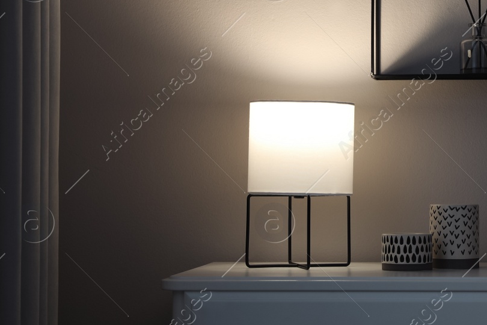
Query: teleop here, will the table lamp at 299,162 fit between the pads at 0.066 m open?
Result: no
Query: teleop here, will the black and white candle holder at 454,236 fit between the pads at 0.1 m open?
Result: yes
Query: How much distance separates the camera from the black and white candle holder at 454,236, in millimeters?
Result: 1757 mm
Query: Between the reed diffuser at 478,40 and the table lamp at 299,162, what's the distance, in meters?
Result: 0.362 m
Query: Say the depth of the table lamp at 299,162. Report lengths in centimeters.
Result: 175.3 cm
